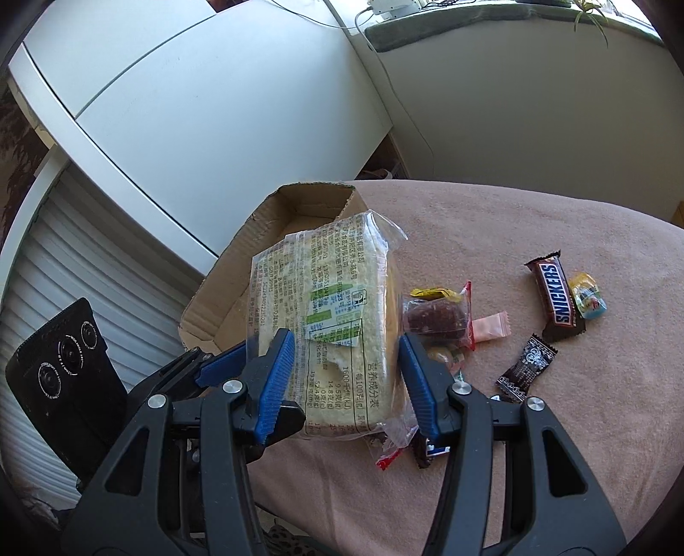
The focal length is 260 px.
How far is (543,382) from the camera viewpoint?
146 mm

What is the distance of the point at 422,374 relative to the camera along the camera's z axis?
0.287 feet

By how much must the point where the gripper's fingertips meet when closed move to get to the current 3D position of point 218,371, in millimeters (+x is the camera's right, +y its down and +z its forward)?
(-81, 28, 17)

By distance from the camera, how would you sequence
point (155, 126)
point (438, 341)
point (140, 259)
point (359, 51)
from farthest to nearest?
point (359, 51)
point (140, 259)
point (155, 126)
point (438, 341)

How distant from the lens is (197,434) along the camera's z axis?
63 mm

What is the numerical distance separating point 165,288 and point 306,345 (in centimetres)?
49.4

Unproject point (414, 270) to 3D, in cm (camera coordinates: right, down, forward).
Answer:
(7.1, -0.1, 26.2)

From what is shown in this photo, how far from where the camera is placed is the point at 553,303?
0.159m

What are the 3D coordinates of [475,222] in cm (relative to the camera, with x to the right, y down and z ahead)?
(14.0, -5.3, 25.5)

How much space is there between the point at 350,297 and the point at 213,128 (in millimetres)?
405

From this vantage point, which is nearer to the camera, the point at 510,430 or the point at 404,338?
the point at 510,430

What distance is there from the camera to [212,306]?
345mm

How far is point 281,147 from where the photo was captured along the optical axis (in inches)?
18.39

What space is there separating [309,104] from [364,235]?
0.494 metres

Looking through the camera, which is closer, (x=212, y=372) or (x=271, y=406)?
(x=271, y=406)

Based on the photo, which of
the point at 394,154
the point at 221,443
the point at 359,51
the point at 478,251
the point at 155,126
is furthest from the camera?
the point at 394,154

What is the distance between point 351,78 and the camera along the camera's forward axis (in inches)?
21.48

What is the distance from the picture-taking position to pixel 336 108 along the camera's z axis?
21.35 inches

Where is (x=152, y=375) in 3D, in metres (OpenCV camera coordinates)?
(-0.144, 0.078, 0.148)

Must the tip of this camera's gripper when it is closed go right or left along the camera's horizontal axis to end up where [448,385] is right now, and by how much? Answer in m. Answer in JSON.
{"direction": "right", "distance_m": 0.035}

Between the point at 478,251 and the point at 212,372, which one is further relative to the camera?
the point at 478,251

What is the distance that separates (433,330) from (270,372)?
142 mm

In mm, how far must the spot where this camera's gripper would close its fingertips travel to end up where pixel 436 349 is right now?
100

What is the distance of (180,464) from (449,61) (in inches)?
28.71

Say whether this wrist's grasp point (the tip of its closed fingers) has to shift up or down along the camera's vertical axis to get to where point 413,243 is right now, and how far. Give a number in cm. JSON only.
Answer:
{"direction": "up", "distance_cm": 6.6}

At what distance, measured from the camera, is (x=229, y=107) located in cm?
36.2

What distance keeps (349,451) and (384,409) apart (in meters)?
0.129
